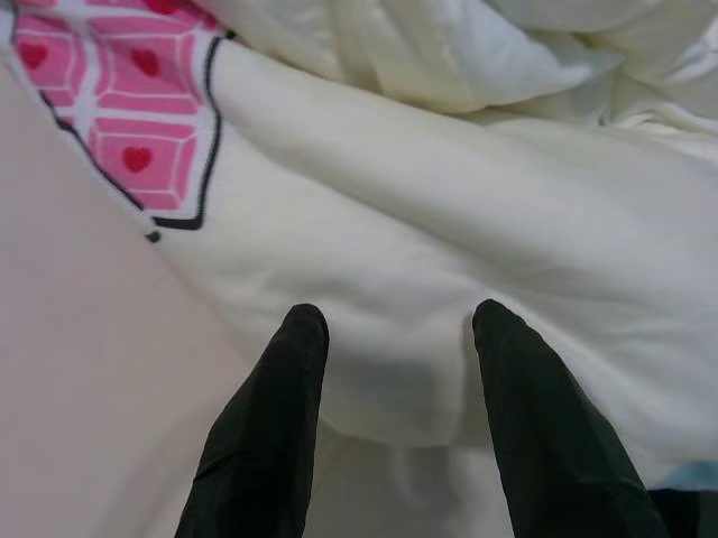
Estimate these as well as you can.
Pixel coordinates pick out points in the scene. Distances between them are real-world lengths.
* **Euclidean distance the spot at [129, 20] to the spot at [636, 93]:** 16.6 centimetres
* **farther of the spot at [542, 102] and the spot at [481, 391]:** the spot at [542, 102]
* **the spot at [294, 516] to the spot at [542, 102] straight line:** 13.7 centimetres
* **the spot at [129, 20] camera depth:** 13.6 centimetres
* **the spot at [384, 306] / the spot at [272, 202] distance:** 4.3 centimetres
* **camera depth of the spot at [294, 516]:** 6.6 centimetres
